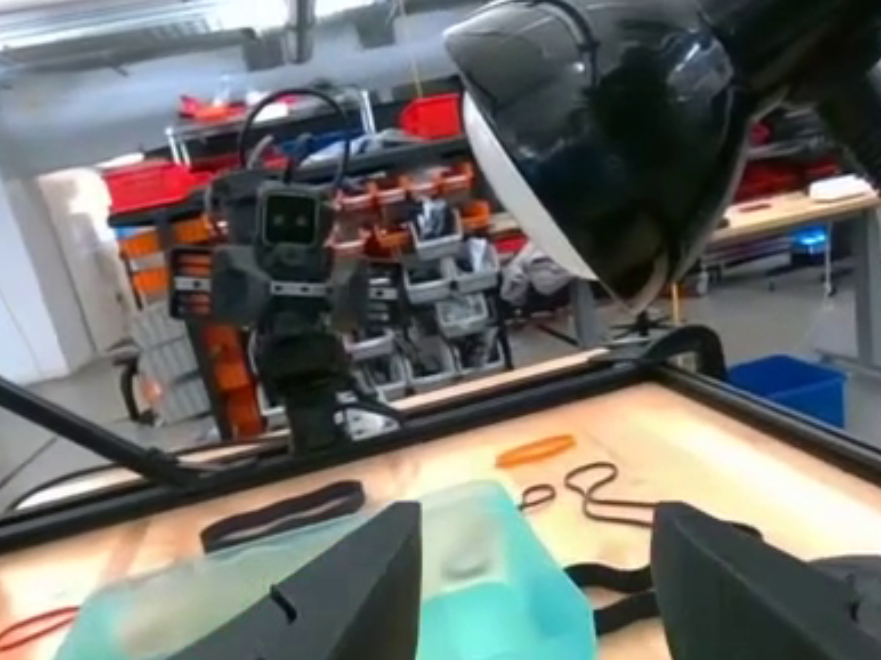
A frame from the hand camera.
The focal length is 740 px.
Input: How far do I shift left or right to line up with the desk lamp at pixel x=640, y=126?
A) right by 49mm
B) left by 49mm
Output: A
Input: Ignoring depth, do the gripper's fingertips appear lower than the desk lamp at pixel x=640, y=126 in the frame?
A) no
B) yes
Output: B
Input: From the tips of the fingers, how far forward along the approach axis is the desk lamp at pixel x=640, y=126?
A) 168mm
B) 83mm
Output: A
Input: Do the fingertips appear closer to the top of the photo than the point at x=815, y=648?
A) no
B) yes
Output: B
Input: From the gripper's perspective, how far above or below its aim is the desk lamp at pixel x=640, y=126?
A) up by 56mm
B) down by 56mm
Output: A
